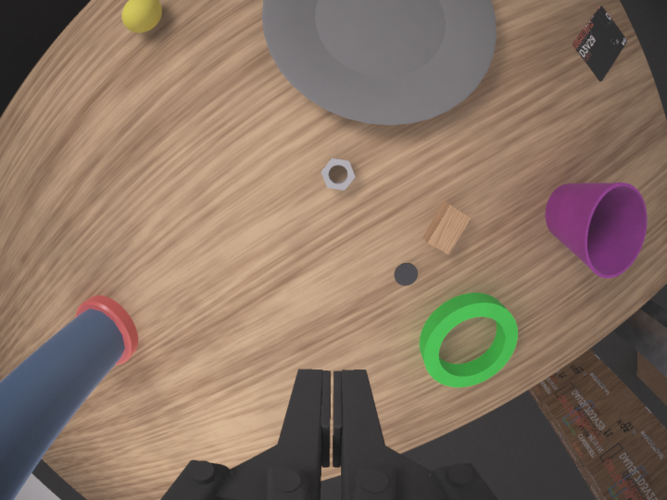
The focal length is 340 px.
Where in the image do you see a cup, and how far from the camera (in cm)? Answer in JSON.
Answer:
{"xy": [607, 225], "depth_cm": 26.8}

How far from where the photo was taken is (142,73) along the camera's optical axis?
266mm

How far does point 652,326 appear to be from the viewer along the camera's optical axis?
0.838 meters

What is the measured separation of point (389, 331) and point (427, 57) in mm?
270

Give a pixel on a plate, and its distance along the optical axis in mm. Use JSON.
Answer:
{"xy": [382, 54], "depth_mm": 259}

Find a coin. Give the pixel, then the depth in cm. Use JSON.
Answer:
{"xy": [406, 274], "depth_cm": 32.3}

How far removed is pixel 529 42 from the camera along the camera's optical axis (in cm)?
25.0

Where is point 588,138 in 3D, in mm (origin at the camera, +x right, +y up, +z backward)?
(272, 119, -276)

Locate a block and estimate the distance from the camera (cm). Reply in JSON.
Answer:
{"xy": [446, 228], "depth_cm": 29.0}

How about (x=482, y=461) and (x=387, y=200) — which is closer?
(x=387, y=200)

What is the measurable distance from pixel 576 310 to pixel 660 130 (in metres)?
0.263

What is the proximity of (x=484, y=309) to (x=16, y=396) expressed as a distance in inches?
17.15

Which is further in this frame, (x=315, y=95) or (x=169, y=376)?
(x=169, y=376)

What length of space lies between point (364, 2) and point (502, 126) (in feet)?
0.561

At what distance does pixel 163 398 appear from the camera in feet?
1.264

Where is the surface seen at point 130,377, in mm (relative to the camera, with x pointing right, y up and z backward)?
(-273, -171, -377)

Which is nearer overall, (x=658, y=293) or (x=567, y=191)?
(x=567, y=191)

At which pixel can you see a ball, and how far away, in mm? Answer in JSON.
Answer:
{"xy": [141, 15], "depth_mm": 217}

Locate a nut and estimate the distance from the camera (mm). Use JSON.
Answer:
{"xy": [343, 183], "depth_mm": 286}

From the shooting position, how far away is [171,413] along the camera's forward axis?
15.49 inches

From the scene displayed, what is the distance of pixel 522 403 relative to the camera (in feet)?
4.848

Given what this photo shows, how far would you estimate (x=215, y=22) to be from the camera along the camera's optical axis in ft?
0.828

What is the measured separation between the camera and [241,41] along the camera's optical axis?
0.850 feet
